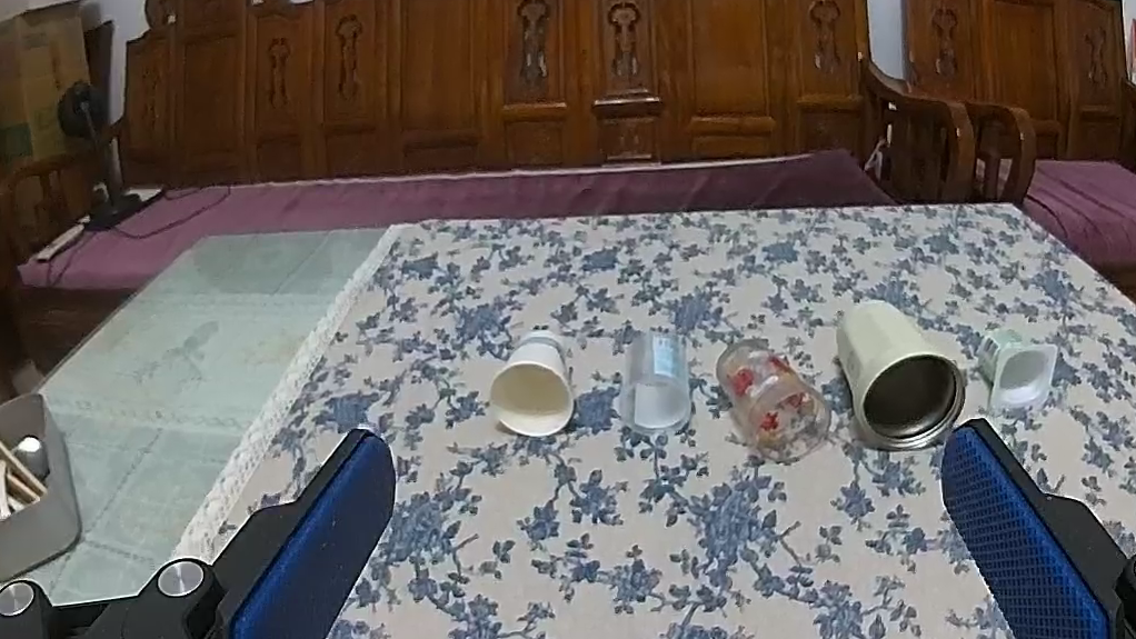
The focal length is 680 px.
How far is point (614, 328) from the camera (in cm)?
71.7
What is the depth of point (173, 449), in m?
0.50
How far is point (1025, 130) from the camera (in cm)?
108.1
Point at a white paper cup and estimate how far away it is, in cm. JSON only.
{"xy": [532, 388], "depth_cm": 54.8}
